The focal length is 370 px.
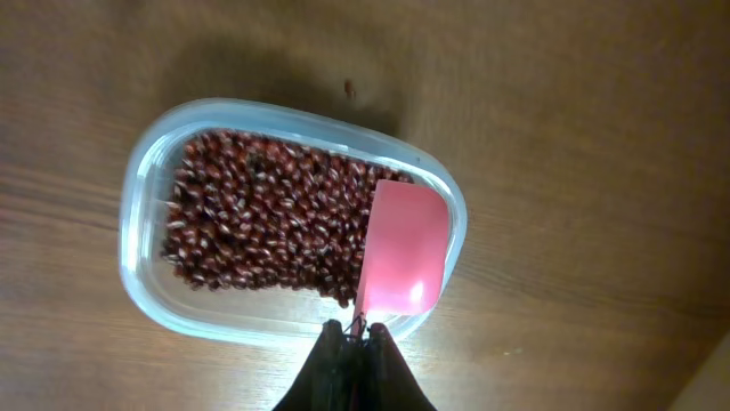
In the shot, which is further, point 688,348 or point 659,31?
point 688,348

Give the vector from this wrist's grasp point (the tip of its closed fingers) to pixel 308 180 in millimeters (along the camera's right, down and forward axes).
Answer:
(-28, -47, 100)

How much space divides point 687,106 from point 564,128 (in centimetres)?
10.8

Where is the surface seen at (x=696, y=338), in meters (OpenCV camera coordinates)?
(0.368, 0.147, 0.404)

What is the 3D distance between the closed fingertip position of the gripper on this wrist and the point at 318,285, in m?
0.14

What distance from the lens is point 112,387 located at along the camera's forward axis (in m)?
0.27

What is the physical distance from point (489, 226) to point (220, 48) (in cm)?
22.2

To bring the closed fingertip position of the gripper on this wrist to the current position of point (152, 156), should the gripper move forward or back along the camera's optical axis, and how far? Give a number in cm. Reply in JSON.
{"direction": "forward", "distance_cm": 5.3}

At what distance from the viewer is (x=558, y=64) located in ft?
0.82

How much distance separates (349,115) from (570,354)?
329mm

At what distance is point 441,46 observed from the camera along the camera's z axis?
22.8 cm

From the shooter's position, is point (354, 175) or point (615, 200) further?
point (615, 200)

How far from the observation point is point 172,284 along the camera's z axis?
0.19 metres

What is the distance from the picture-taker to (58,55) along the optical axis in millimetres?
190

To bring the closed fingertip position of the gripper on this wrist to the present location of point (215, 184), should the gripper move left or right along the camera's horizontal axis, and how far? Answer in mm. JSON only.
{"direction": "left", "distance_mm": 73}

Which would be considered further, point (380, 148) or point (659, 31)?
point (659, 31)

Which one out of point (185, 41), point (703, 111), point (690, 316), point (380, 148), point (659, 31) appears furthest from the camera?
point (690, 316)

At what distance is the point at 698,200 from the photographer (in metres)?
0.33

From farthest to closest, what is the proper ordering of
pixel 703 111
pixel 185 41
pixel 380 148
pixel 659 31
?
pixel 703 111 → pixel 659 31 → pixel 185 41 → pixel 380 148

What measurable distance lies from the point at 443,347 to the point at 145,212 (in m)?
0.27

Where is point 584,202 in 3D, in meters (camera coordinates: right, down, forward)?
(0.181, -0.002, 0.299)

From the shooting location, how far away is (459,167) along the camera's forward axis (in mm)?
262

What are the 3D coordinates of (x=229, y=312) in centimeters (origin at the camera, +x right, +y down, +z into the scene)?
(-7.0, 5.7, 19.7)

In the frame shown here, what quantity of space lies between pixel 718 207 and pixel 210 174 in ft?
1.40

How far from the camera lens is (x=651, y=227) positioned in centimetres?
32.6

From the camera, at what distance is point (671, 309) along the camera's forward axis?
0.38m

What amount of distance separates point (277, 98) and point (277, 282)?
4.26 inches
